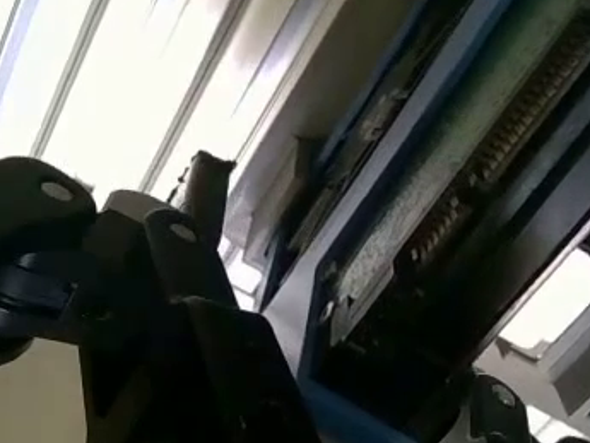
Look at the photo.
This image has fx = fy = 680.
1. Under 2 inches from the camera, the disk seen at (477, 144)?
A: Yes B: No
B
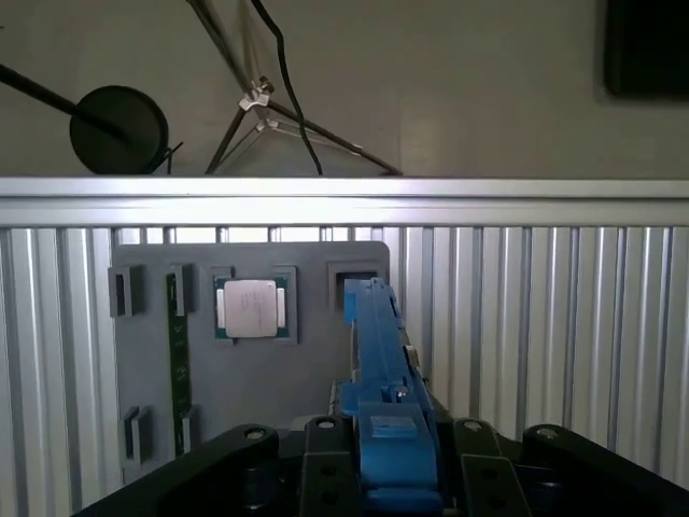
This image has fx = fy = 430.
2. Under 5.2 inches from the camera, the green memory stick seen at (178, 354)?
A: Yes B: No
B
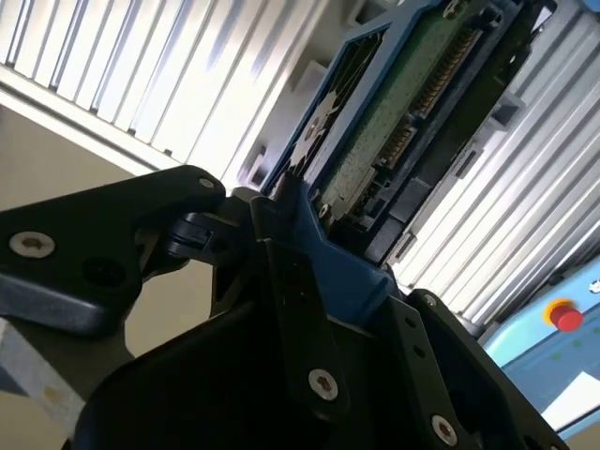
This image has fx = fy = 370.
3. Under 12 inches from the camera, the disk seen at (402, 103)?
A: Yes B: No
A
